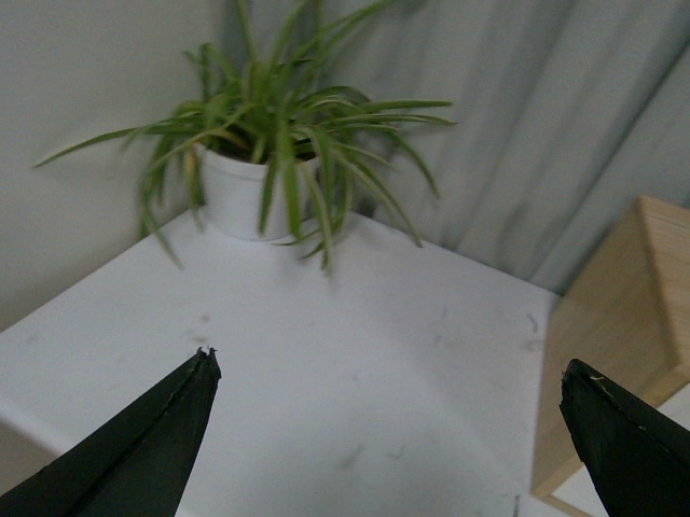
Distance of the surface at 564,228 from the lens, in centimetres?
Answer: Roughly 58.1 cm from the viewpoint.
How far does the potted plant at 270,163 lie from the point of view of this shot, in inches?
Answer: The depth is 17.9 in.
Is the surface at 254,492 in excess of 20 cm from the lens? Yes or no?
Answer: yes
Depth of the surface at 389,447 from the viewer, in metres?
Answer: Roughly 0.413 m from the viewpoint.
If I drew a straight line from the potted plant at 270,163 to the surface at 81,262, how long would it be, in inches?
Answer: About 10.3 in apart.
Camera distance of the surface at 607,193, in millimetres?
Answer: Maybe 517 mm.
